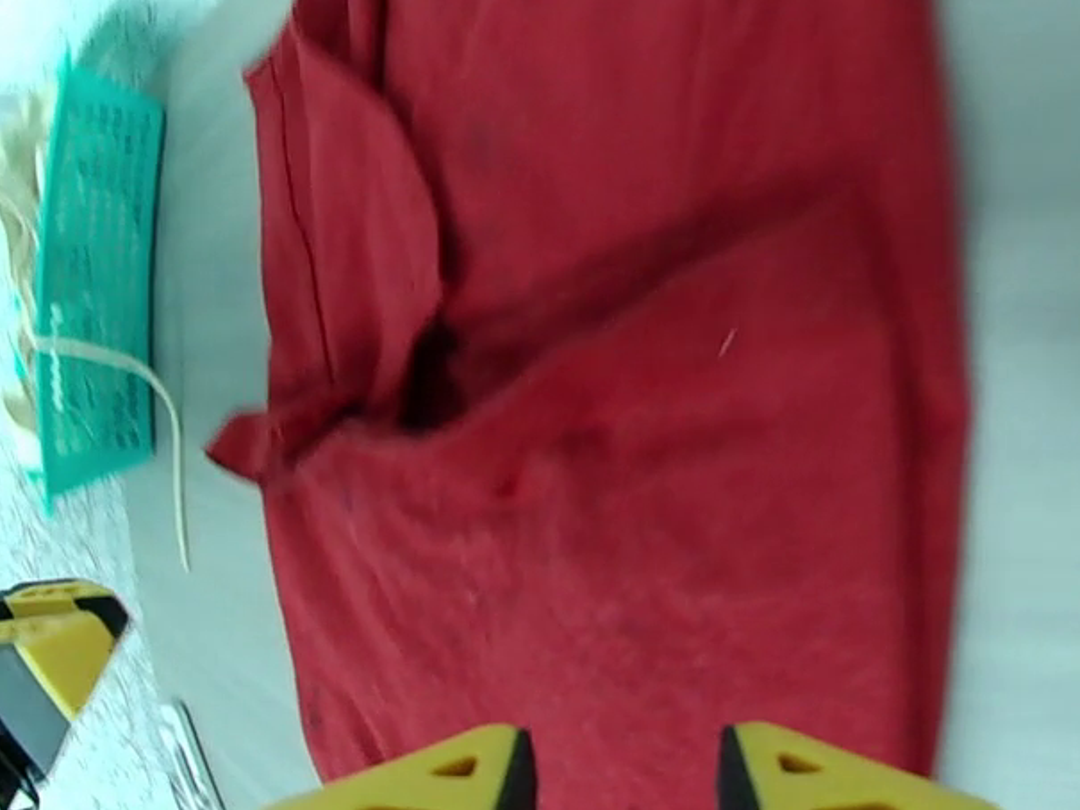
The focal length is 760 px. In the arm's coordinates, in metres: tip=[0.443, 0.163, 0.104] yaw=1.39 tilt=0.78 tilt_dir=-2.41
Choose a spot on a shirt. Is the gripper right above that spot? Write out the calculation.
Shirt: at (643, 373)
Going straight down, the gripper lands at: (890, 593)
Error right in the picture ≈ -0.064 m
Error up in the picture ≈ 0.049 m
Picture right, in the arm's axes = (cos(yaw), sin(yaw)) = (cos(1.39), sin(1.39)) = (0.180, 0.984)
Picture up, in the arm's axes = (-sin(yaw), cos(yaw)) = (-0.984, 0.180)
Move = error right · picture right + error up · picture up = -0.064 · (0.180, 0.984) + 0.049 · (-0.984, 0.180) = (-0.060, -0.054) m
Goal = tip + move = (0.443, 0.163) + (-0.060, -0.054) = (0.383, 0.109) m
Distance to move = √((-0.060)² + (-0.054)²) = 0.081 m
Lined up (within 0.02 m)? 0.081 ≥ 0.02, so no
